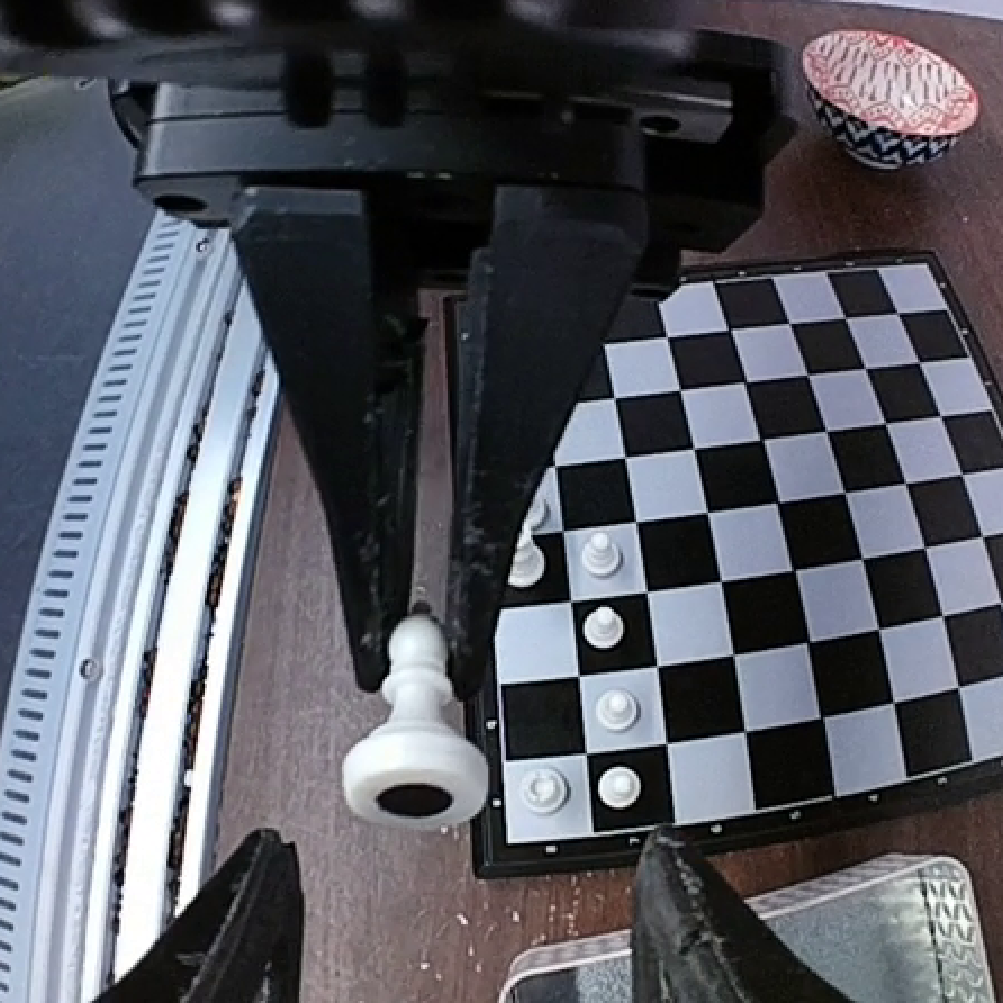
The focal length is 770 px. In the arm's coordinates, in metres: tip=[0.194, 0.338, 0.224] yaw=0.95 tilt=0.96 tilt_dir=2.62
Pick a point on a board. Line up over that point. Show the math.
Board: pixel (851, 648)
Spot straight below the gripper: (532, 866)
Error right in the picture ≈ 0.134 m
Error up in the picture ≈ 0.072 m
Picture right, in the arm's axes = (cos(yaw), sin(yaw)) = (cos(0.95), sin(0.95)) = (0.582, 0.813)
Picture up, in the arm's axes = (-sin(yaw), cos(yaw)) = (-0.813, 0.582)
Move = error right × picture right + error up × picture up = 0.134 × (0.582, 0.813) + 0.072 × (-0.813, 0.582) = (0.019, 0.151) m
Target = tip + move = (0.194, 0.338) + (0.019, 0.151) = (0.213, 0.489) m
Distance to move = √(0.019² + 0.151²) = 0.152 m
Lined up to begin with (within 0.02 m)? 0.152 ≥ 0.02, so no
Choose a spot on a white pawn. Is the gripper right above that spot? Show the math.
White pawn: pixel (601, 554)
Spot straight below the gripper: (532, 866)
Error right in the picture ≈ 0.034 m
Error up in the picture ≈ 0.124 m
Picture right, in the arm's axes = (cos(yaw), sin(yaw)) = (cos(0.95), sin(0.95)) = (0.582, 0.813)
Picture up, in the arm's axes = (-sin(yaw), cos(yaw)) = (-0.813, 0.582)
Move = error right × picture right + error up × picture up = 0.034 × (0.582, 0.813) + 0.124 × (-0.813, 0.582) = (-0.081, 0.100) m
Target = tip + move = (0.194, 0.338) + (-0.081, 0.100) = (0.113, 0.438) m
Distance to move = √((-0.081)² + 0.100²) = 0.129 m
Lined up (within 0.02 m)? 0.129 ≥ 0.02, so no
